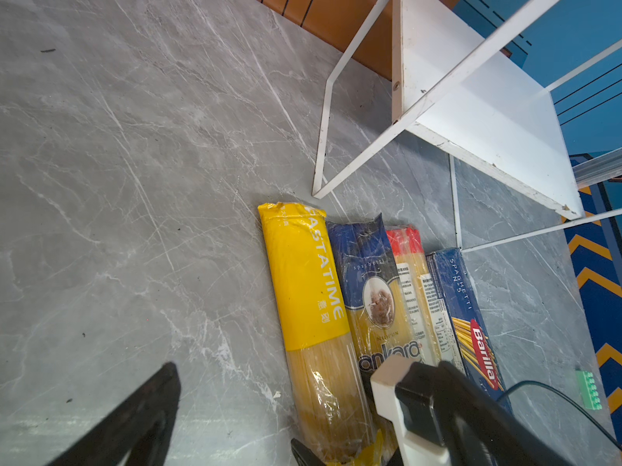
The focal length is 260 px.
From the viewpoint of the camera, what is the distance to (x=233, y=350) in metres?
0.263

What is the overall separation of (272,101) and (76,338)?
0.328 m

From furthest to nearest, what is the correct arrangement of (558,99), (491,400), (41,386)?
(558,99)
(41,386)
(491,400)

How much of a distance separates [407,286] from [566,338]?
0.450m

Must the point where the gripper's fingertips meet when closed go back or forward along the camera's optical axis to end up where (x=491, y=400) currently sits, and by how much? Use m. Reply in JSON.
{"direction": "back", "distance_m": 0.020}

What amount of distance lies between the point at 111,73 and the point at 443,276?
0.469 m

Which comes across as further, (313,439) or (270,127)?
(270,127)

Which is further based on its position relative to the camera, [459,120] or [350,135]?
[350,135]

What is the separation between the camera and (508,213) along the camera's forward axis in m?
0.567

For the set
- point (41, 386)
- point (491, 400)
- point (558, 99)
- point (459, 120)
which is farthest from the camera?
point (558, 99)

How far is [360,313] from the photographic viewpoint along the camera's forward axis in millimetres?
308

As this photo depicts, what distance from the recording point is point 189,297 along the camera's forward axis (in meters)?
0.257

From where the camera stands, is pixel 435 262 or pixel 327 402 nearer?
pixel 327 402

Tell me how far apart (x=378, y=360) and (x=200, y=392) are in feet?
0.608

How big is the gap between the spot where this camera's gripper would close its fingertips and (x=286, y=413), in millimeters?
215

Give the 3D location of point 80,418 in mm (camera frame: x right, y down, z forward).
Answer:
(-179, 135, 203)

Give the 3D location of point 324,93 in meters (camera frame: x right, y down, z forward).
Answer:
(0.021, -0.208, 0.414)

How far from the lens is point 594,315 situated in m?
0.631

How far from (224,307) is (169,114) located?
8.39 inches

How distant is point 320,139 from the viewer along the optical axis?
15.07 inches

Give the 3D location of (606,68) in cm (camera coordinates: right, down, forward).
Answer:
(53.4, -27.9, 47.5)

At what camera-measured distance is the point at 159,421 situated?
3.12 inches

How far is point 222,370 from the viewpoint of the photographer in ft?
0.833

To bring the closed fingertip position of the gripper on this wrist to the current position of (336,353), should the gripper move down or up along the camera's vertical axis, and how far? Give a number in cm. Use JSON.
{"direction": "down", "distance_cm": 6.7}

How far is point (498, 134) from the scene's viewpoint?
28.1 cm

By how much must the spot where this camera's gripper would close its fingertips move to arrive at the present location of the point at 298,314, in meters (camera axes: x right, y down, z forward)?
(-0.012, 0.030, 0.179)

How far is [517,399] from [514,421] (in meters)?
0.493
